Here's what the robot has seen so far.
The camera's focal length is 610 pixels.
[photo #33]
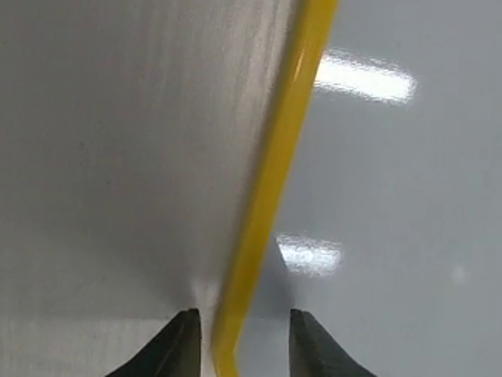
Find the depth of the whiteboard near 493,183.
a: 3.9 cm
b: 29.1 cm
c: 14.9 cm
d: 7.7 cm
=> c
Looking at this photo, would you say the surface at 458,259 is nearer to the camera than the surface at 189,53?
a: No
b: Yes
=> a
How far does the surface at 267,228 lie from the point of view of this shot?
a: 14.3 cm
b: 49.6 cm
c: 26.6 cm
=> a
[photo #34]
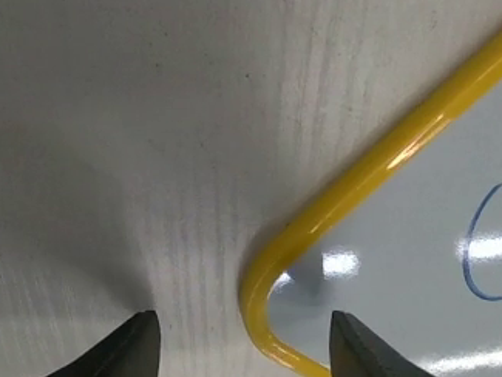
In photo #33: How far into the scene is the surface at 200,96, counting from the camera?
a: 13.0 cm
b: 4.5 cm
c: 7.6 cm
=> a
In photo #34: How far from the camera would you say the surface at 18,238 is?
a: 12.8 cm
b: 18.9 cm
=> a
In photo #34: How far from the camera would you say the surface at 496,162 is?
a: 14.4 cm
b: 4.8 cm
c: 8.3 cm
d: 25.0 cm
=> a
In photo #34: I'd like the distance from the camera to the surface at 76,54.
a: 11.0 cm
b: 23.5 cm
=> a
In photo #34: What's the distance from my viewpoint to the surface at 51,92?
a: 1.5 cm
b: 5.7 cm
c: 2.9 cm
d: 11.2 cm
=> d
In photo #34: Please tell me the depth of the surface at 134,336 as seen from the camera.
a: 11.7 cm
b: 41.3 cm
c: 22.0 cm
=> a
